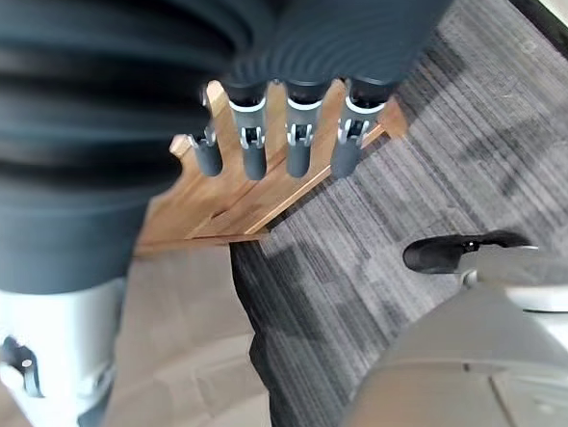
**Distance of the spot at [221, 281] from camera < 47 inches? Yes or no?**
Yes

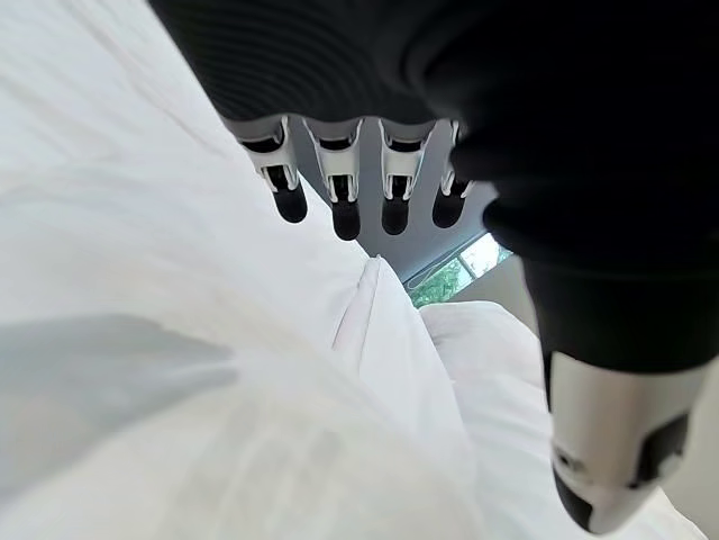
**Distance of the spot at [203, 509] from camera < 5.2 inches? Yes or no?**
No

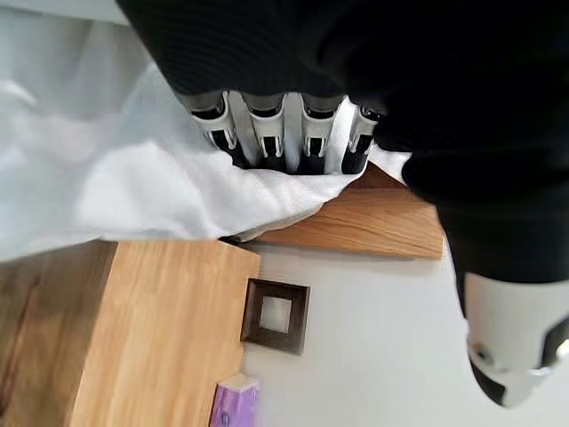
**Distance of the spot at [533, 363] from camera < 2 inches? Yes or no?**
No

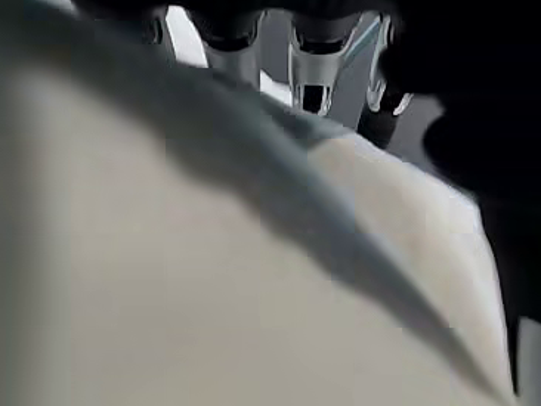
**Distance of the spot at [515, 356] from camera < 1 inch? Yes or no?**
No

